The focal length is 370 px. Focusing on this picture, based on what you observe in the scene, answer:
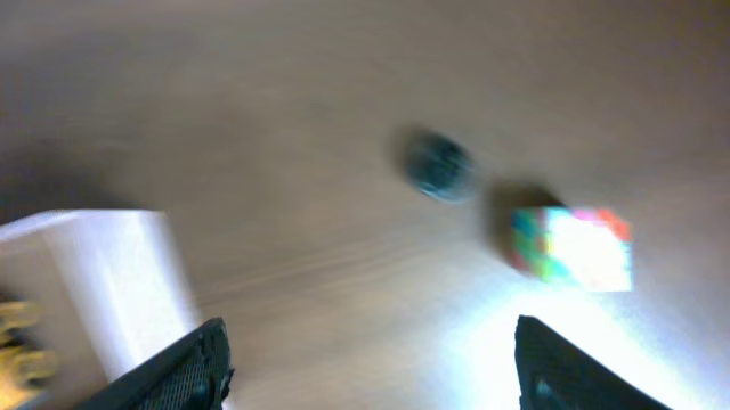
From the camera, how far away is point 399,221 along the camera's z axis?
13.08 inches

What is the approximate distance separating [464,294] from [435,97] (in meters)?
0.181

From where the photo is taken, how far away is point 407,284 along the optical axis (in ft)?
1.087

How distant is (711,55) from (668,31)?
4.8cm

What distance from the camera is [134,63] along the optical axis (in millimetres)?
320

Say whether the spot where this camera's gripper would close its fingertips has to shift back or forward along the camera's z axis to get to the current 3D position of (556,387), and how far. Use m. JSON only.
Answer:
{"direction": "back", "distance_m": 0.020}

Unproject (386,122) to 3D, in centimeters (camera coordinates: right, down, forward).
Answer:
(2.2, -7.3, 33.3)

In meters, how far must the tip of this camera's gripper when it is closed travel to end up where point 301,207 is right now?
0.240

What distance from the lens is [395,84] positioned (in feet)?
1.098

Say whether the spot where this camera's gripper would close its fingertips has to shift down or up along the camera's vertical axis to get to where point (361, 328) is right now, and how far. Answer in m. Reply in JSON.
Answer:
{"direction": "down", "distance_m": 0.076}

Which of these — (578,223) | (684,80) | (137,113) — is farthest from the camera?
(684,80)

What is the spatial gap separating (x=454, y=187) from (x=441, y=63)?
0.384 ft

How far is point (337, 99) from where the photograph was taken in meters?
0.331

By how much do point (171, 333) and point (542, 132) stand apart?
0.376 meters

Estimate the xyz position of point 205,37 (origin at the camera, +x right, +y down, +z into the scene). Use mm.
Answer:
(-138, -147, 325)

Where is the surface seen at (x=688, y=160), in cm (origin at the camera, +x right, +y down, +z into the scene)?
(31.4, -4.2, 35.3)

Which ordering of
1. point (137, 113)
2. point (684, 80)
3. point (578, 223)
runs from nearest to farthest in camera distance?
1. point (578, 223)
2. point (137, 113)
3. point (684, 80)

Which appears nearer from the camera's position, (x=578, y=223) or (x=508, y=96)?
(x=578, y=223)

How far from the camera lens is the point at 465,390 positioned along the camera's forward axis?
333mm

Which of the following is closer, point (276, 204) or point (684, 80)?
point (276, 204)

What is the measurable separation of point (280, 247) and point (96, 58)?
229 millimetres

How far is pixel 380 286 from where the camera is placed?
0.330 m

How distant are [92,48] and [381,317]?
0.345m

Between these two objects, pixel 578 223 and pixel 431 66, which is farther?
pixel 431 66

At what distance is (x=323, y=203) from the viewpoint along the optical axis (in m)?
0.328

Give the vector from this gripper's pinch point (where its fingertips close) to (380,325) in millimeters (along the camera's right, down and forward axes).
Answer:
(17, 73, 234)

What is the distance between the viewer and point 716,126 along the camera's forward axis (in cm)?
35.6
